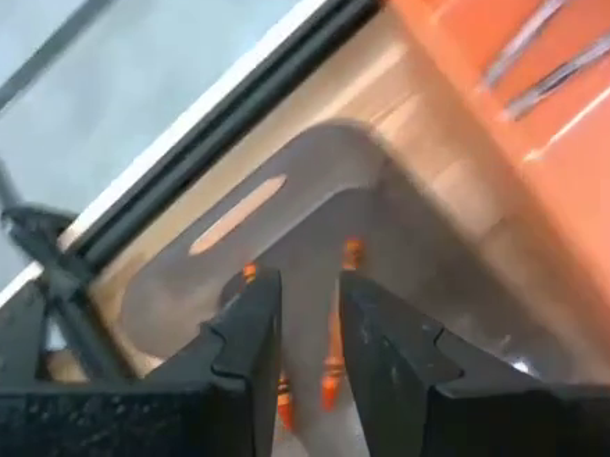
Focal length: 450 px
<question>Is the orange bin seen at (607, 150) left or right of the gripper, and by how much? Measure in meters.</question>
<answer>0.155 m to the right</answer>
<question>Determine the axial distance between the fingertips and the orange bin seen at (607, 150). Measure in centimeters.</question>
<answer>12.0 cm</answer>
